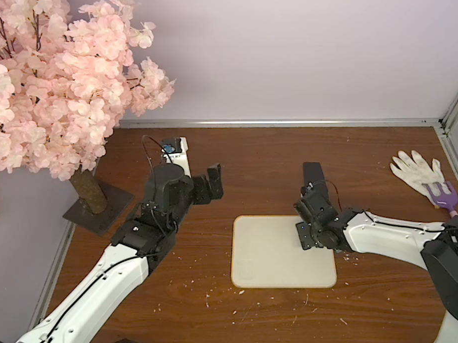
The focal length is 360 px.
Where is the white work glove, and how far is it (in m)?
(411, 170), 1.103 m
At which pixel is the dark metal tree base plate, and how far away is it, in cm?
(79, 214), 102.4 cm
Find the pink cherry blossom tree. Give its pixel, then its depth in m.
(72, 73), 0.652 m
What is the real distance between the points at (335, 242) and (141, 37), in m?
0.535
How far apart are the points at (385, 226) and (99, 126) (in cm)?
54.1
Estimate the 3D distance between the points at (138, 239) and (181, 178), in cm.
11.6
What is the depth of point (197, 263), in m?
0.926
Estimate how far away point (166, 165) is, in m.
0.624
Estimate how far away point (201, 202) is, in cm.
72.8
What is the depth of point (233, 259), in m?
0.927
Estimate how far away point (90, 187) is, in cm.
93.6
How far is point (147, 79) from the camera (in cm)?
81.3
